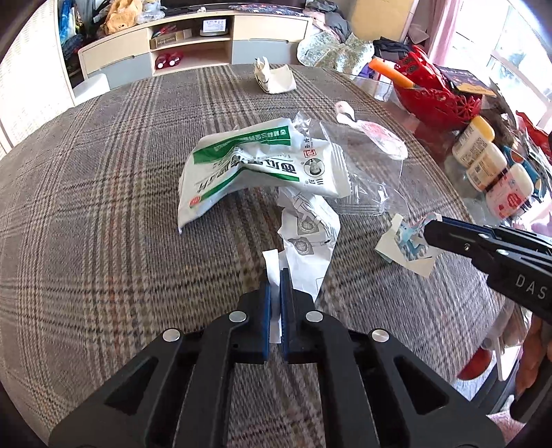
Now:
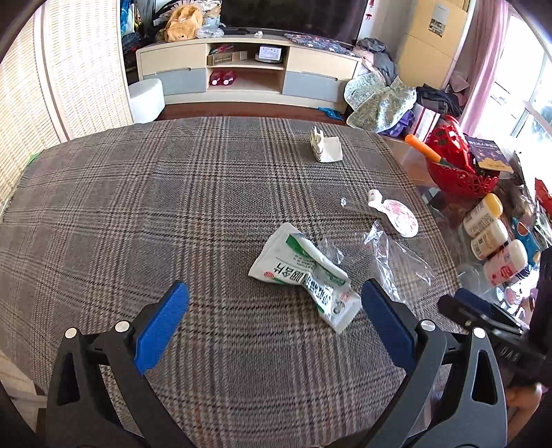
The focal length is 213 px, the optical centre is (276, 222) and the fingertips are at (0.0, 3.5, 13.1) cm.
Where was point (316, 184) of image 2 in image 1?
[266, 114]
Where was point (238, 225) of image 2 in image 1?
[163, 172]
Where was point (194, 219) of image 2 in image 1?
[111, 179]
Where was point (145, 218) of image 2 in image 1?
[63, 194]
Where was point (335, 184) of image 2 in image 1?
[291, 111]
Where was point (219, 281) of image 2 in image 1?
[137, 251]
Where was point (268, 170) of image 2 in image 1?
[204, 109]
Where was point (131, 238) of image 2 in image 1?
[49, 223]
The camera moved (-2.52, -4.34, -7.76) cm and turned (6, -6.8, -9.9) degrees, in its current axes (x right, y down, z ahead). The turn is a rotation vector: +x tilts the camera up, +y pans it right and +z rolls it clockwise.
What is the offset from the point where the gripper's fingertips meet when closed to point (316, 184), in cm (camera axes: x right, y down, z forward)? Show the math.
In image 1: (266, 114)
Lens distortion: too large to triangulate
Depth by eye ≈ 31.3 cm
Right of the camera = (x - centre x) * depth / focal length = (316 - 276) * 31.3 / 213 = 5.9 cm
Down from the camera = (y - centre y) * depth / focal length = (184 - 222) * 31.3 / 213 = -5.6 cm
From the fingertips = (right, down, depth) - fingertips = (5.9, -5.6, 31.3) - (0.0, 3.5, 13.1) = (5.9, -9.1, 18.2) cm
Would closing now pinch that exact spot? no
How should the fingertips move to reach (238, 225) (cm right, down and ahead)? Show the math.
In image 1: (163, 172)
Lens distortion: too large to triangulate
Depth by eye ≈ 25.3 cm
Right of the camera = (x - centre x) * depth / focal length = (238 - 276) * 25.3 / 213 = -4.5 cm
Down from the camera = (y - centre y) * depth / focal length = (225 - 222) * 25.3 / 213 = 0.4 cm
From the fingertips = (right, down, depth) - fingertips = (-4.5, 0.4, 25.3) - (0.0, 3.5, 13.1) = (-4.5, -3.1, 12.2) cm
Would closing now pinch that exact spot? no
